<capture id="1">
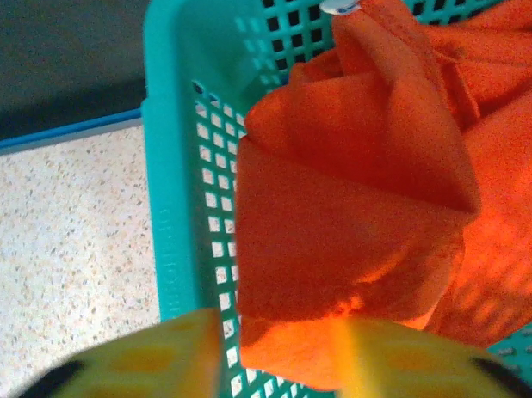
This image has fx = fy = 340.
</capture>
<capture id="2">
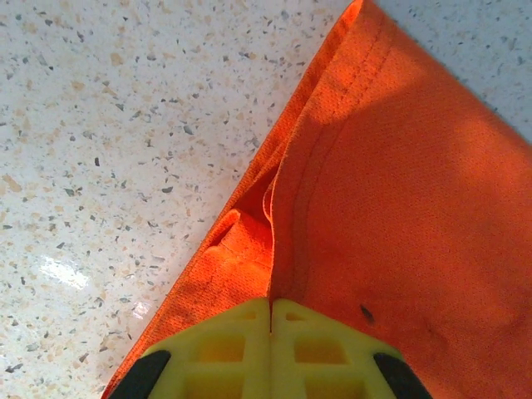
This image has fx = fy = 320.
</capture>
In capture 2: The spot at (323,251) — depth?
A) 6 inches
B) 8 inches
A
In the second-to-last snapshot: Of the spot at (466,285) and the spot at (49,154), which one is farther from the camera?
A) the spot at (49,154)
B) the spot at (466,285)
A
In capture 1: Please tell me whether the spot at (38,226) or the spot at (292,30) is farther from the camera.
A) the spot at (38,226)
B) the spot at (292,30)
A
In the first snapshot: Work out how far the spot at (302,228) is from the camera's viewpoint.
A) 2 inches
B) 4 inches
B
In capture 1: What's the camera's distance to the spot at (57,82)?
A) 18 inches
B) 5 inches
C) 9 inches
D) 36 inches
C
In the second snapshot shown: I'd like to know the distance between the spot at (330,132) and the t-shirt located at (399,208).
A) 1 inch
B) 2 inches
B
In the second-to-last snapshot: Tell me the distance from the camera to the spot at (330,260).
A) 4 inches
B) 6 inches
A
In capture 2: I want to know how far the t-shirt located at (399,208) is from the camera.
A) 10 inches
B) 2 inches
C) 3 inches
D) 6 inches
D
